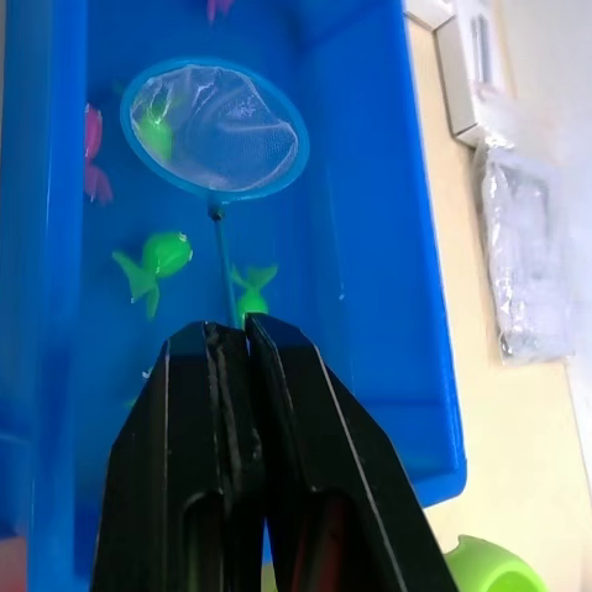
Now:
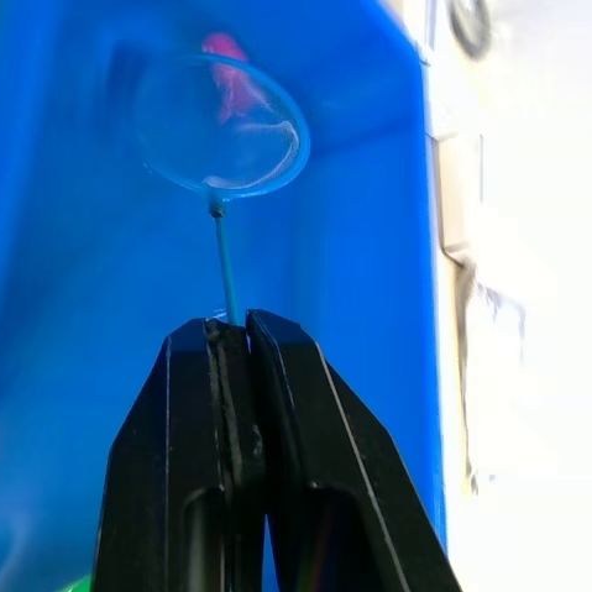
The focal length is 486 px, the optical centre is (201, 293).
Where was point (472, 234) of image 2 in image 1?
[481, 116]
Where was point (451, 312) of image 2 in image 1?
[467, 191]
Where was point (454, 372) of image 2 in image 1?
[475, 248]
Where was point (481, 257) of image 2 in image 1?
[492, 139]
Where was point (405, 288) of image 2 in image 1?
[398, 146]
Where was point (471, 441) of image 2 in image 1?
[500, 310]
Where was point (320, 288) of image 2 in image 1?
[326, 164]
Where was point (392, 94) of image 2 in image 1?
out of view
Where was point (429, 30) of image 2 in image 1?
out of view
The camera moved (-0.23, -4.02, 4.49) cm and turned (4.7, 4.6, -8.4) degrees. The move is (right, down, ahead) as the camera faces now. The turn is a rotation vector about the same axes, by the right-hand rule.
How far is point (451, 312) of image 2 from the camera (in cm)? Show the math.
Match in image 1: (467, 191)
Lens distortion: small
Without the rotation = (467, 191) rotated by (-4.7, -4.6, 8.4) degrees = (424, 270)
Parallax in y = 270 - 312 = -42 px
Pixels from centre = 270 - 293 = -23 px
Depth = (focal length * move down - pixels from centre * move ahead) / parallax = (486 * (-4.02) - (-23) * 4.49) / (-42) = (-1953.72 - (-103.27)) / (-42) = -1850.45 / (-42) = 44.1 cm
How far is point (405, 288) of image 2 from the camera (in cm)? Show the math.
Match in image 1: (398, 146)
Lens distortion: small
Without the rotation = (398, 146) rotated by (-4.7, -4.6, 8.4) degrees = (366, 218)
Parallax in y = 218 - 288 = -70 px
Pixels from centre = 218 - 293 = -75 px
Depth = (focal length * move down - pixels from centre * move ahead) / parallax = (486 * (-4.02) - (-75) * 4.49) / (-70) = (-1953.72 - (-336.75)) / (-70) = -1616.97 / (-70) = 23.1 cm
